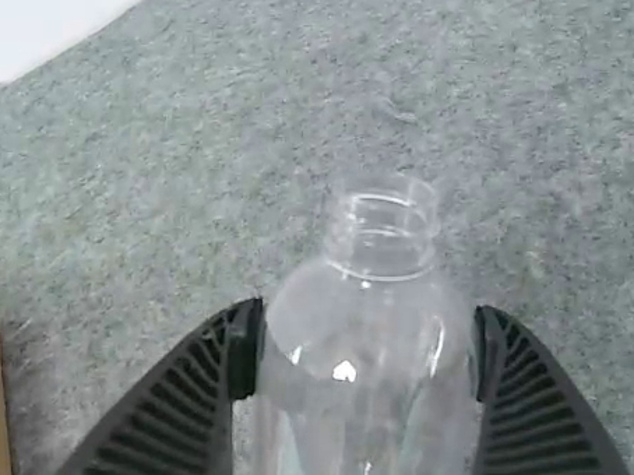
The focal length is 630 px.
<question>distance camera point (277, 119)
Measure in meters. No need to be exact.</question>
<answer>approximately 0.34 meters</answer>
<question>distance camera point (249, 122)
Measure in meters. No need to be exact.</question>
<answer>approximately 0.34 meters</answer>
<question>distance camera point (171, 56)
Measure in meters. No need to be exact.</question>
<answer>approximately 0.40 meters</answer>
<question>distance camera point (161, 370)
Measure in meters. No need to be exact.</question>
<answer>approximately 0.11 meters</answer>
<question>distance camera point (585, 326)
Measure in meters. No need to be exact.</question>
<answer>approximately 0.23 meters</answer>
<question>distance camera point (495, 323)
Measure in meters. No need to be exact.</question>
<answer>approximately 0.13 meters</answer>
